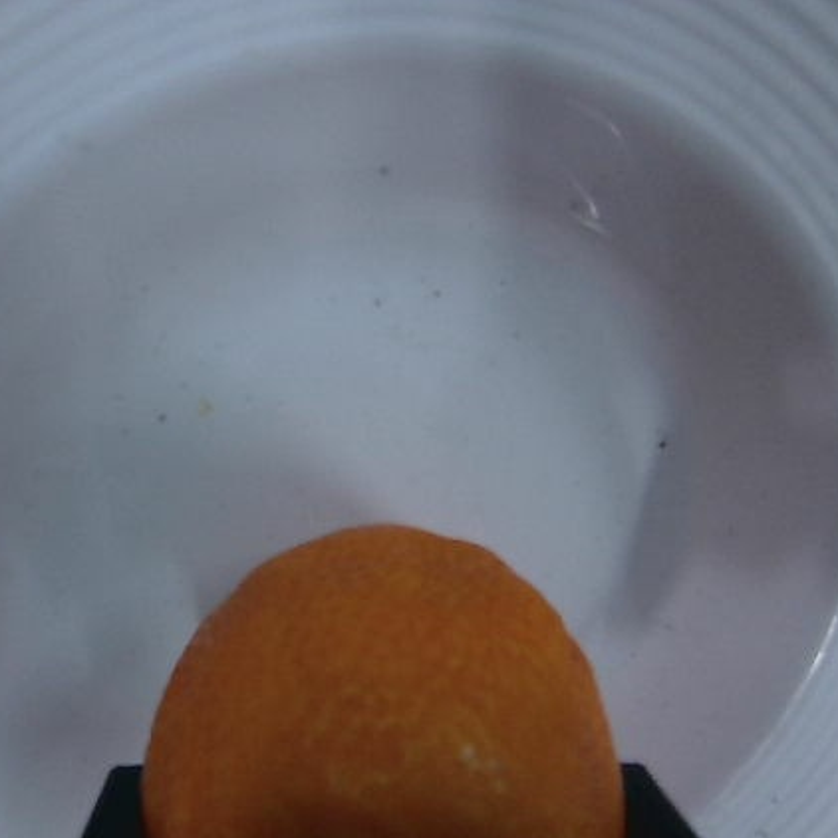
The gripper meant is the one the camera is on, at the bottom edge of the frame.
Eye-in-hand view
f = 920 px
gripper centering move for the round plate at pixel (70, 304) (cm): left by 5.0, then up by 8.6
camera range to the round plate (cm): 15.0
